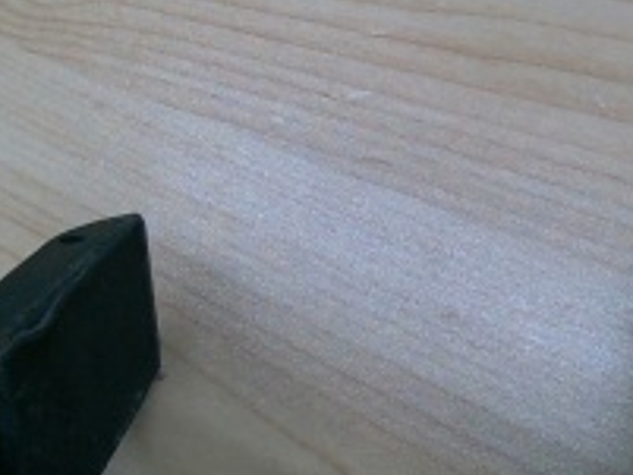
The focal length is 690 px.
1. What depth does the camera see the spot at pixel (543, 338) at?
around 0.100 meters
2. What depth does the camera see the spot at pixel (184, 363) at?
around 0.102 meters
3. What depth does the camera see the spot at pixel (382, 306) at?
around 0.104 meters
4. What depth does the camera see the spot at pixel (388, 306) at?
around 0.104 meters
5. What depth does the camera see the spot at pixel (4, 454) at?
around 0.064 meters
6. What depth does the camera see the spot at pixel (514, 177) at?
around 0.112 meters
